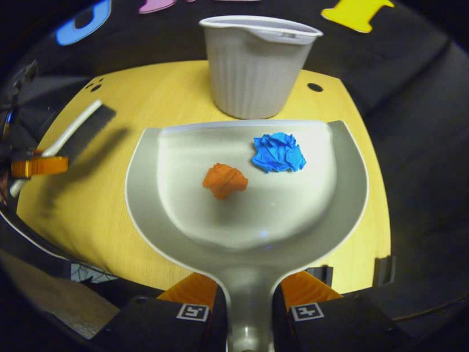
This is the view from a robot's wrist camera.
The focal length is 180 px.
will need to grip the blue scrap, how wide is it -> ~47 millimeters.
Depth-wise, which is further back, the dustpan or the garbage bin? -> The garbage bin.
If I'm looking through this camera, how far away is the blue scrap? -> ~178 millimeters.
